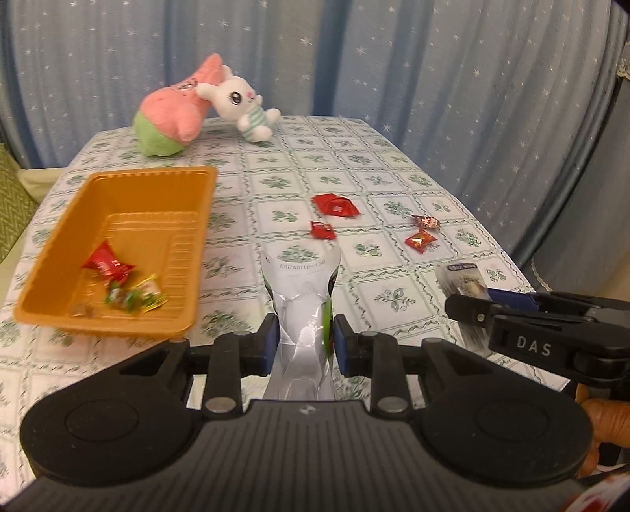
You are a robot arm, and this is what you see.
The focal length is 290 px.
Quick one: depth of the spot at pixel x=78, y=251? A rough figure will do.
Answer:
The distance between the lens and the spot at pixel x=78, y=251 is 30 cm.
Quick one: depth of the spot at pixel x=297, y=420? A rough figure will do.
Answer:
The distance between the lens and the spot at pixel x=297, y=420 is 6 cm.
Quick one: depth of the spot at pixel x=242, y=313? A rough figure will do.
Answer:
The distance between the lens and the spot at pixel x=242, y=313 is 31 cm.
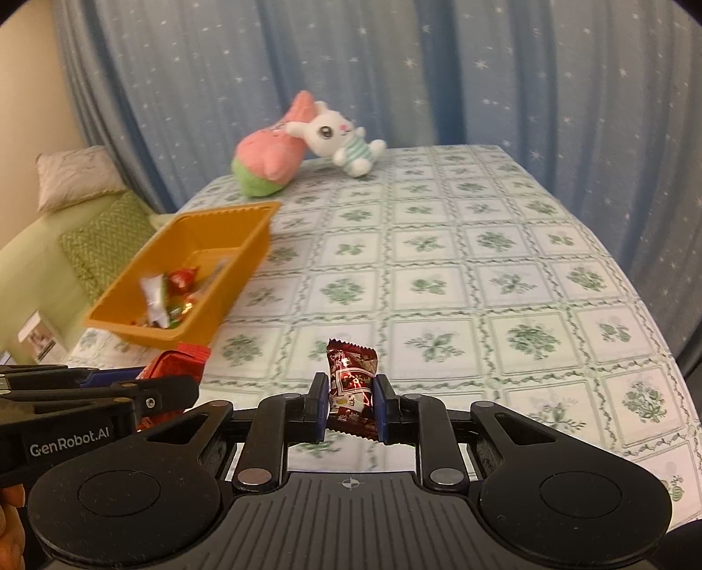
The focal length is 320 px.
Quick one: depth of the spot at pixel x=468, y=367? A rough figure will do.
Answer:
The distance between the lens and the spot at pixel x=468, y=367 is 27 cm.
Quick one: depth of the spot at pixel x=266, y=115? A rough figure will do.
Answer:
The distance between the lens and the spot at pixel x=266, y=115 is 90 cm.
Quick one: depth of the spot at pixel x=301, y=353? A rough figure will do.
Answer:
The distance between the lens and the spot at pixel x=301, y=353 is 32 cm.
